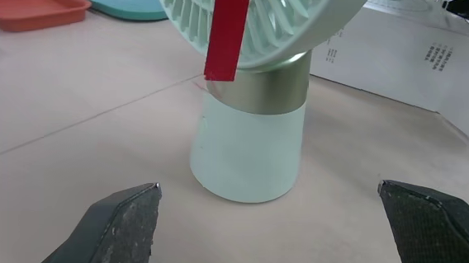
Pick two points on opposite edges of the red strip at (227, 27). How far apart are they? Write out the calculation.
True span: about 1.1 cm
Endpoints: (211, 25), (243, 30)
Apparent span = sqrt((243 - 211)^2 + (30 - 25)^2) = 32 px
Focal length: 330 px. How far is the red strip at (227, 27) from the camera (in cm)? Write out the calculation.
Depth = focal length * true span / apparent span = 330 * 1.1 / 32 = 11.3 cm
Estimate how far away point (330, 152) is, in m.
0.271
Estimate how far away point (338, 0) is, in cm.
10.7
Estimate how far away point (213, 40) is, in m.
0.117
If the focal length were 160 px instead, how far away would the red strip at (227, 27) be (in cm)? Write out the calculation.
Depth = focal length * true span / apparent span = 160 * 1.1 / 32 = 5.5 cm
